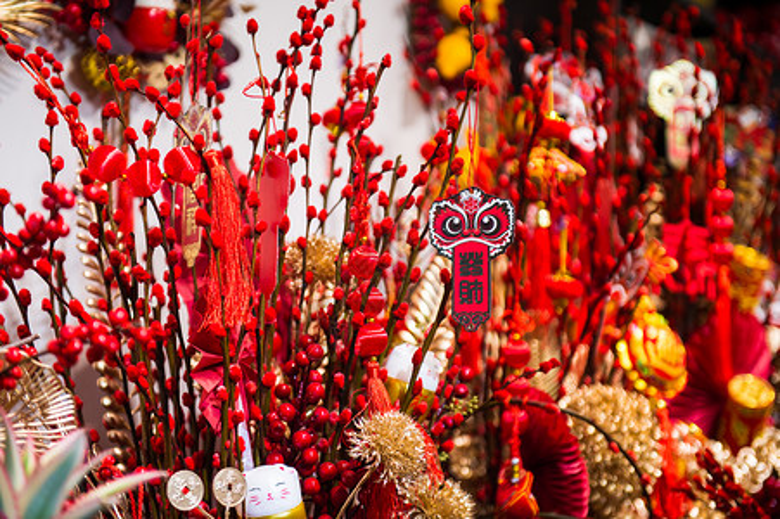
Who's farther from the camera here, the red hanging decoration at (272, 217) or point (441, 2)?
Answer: point (441, 2)
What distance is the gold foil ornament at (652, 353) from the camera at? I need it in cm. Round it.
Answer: 108 centimetres
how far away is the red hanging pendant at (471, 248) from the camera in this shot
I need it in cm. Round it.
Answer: 85 centimetres
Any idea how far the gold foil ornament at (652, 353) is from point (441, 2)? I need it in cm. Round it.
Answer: 40 centimetres
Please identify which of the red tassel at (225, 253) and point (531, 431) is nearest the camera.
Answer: the red tassel at (225, 253)
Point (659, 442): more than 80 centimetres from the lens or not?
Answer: yep
